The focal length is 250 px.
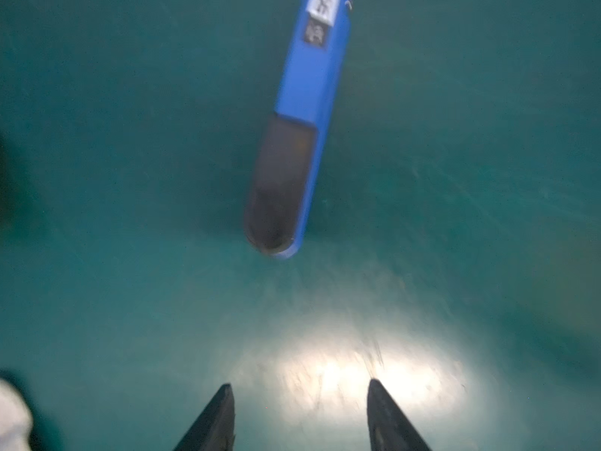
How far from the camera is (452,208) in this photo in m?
0.182

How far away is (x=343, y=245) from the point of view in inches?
7.24

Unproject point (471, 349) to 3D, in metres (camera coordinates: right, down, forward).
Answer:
(0.128, 0.087, 0.184)

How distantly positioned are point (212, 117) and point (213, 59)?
3.6 centimetres

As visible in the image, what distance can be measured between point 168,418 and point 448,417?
21.8 centimetres

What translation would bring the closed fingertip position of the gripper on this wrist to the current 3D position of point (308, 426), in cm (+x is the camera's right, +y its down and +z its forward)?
(0.8, 9.0, 9.7)

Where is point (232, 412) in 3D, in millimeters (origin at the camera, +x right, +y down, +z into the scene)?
(-24, 61, 84)

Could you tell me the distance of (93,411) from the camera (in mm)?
190

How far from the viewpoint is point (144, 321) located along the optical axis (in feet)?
0.615

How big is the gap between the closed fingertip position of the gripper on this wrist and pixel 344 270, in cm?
10.2

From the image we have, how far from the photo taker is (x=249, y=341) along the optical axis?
187mm

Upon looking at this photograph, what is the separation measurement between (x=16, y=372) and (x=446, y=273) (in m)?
0.339

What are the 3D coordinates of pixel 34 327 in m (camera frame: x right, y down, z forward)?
(-0.205, 0.074, 0.189)

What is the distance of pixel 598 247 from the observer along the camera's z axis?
7.15 inches

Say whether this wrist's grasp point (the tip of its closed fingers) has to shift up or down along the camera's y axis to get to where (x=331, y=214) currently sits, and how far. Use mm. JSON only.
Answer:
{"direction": "up", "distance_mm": 63}

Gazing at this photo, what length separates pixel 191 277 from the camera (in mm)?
186

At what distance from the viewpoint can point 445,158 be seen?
0.182m

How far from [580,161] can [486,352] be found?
0.143 m

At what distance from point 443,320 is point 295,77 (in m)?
0.182

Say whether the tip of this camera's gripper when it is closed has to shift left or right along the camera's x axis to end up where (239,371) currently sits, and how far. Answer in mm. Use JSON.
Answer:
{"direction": "left", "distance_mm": 46}

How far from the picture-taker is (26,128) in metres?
0.186

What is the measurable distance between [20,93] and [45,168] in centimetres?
5.2
